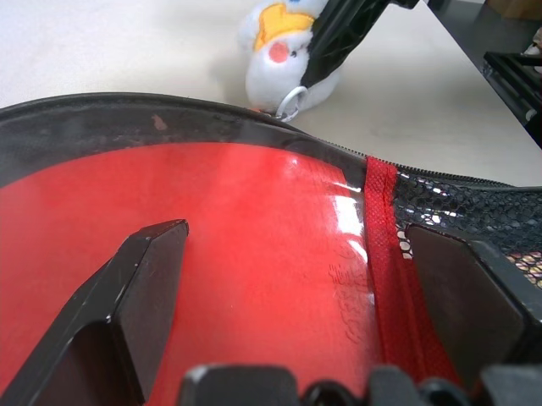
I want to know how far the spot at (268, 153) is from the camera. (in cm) About 14 cm.
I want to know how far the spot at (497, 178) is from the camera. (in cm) About 17 cm.
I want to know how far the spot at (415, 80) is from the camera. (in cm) About 22 cm.
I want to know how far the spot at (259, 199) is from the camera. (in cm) About 13 cm.
